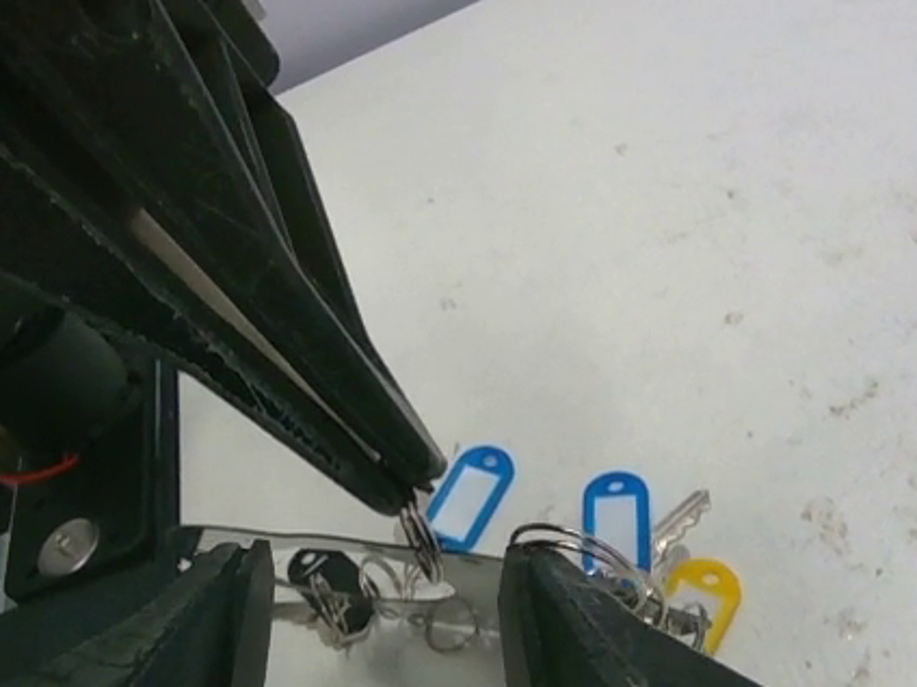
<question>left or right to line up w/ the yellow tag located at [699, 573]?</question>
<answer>Right</answer>
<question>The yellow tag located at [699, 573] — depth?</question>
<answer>29.6 centimeters</answer>
